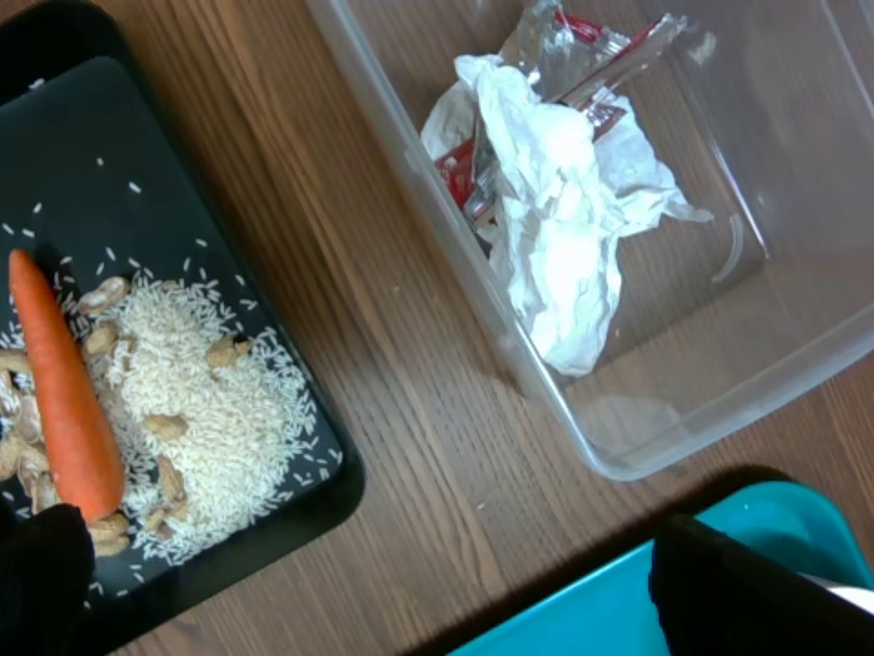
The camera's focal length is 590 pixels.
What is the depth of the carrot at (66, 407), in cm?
28.7
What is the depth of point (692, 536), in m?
0.085
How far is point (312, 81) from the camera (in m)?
0.304
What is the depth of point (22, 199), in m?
0.295
